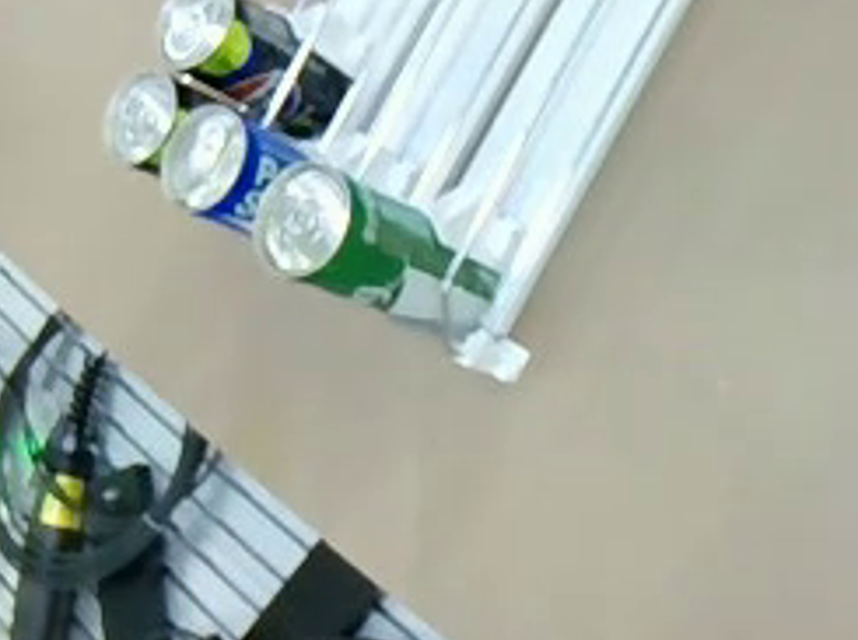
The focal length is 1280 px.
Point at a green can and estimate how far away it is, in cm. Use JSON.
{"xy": [337, 236], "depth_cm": 52.2}
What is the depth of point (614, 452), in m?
0.605
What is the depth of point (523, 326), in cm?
63.9
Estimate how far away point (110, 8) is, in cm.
83.5
